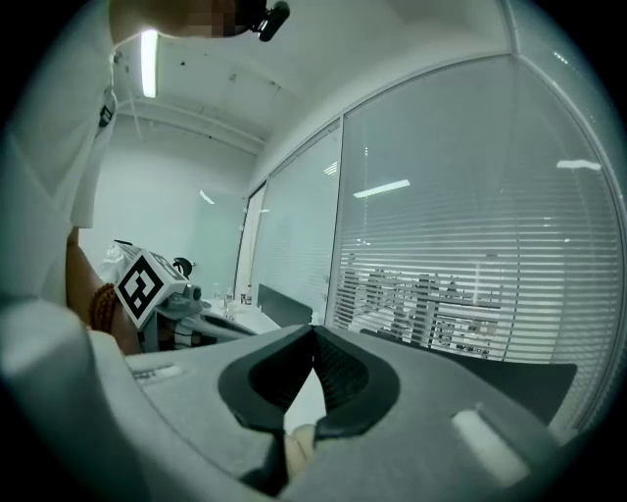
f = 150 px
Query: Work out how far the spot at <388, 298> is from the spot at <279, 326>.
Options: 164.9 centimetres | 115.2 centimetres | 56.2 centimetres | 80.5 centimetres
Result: 80.5 centimetres
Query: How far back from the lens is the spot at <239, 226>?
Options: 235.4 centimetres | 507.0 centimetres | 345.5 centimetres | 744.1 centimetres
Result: 235.4 centimetres
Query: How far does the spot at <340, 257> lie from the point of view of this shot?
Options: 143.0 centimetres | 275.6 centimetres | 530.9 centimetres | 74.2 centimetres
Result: 74.2 centimetres
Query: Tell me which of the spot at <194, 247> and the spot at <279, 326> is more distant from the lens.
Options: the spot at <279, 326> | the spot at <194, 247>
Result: the spot at <194, 247>
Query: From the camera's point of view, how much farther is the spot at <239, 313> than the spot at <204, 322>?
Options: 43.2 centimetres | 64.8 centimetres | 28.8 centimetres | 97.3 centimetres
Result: 97.3 centimetres
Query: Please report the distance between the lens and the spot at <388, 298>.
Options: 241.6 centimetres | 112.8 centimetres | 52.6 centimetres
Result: 52.6 centimetres
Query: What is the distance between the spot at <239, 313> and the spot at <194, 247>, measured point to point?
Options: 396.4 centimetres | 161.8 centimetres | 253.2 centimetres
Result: 161.8 centimetres
